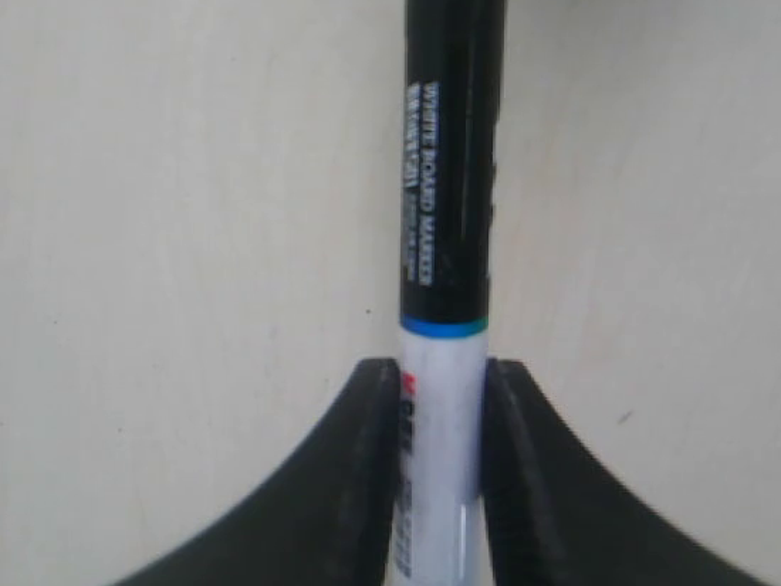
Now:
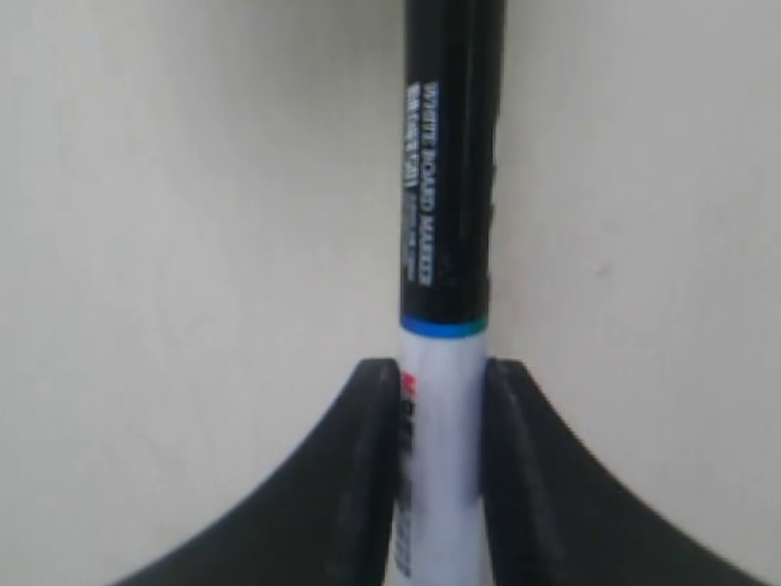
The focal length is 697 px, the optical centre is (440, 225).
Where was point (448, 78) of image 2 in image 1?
moved
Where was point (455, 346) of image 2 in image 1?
moved
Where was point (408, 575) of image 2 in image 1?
moved
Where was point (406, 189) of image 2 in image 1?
moved
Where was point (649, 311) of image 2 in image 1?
out of view
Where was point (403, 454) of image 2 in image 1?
moved
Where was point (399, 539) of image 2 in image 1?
moved
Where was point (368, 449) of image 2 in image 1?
on the gripper
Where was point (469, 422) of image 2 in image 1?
moved
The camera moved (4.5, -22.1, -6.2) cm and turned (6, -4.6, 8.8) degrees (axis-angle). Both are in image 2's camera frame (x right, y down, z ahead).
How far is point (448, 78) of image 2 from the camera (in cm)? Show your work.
Match in image 1: it moved, so can't triangulate
Estimated depth ≈ 9.4 cm
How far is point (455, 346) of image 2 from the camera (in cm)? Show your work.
Match in image 1: it moved, so can't triangulate
Estimated depth ≈ 10.1 cm
